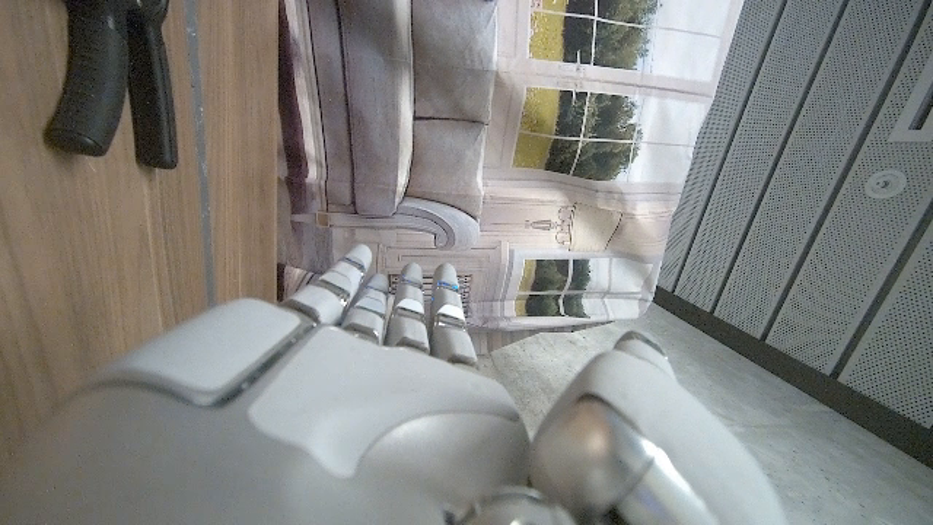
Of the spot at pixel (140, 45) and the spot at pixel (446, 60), the spot at pixel (140, 45) is lower.
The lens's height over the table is nineteen centimetres.
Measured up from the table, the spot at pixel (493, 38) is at thirty-five centimetres.
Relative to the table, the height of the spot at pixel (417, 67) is twenty-three centimetres.
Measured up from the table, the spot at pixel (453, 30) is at twenty-eight centimetres.
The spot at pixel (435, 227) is thirty centimetres above the table.
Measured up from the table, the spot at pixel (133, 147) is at zero centimetres.
